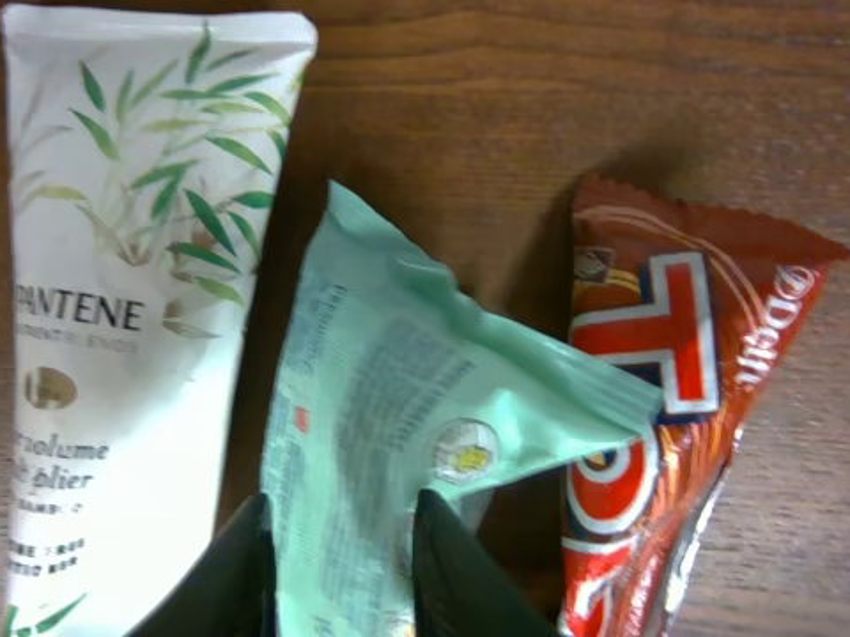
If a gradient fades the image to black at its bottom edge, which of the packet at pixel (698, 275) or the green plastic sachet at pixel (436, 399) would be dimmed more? The green plastic sachet.
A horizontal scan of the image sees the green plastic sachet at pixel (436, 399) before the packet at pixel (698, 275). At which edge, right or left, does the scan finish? Right.
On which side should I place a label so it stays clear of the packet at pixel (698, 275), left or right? Left.
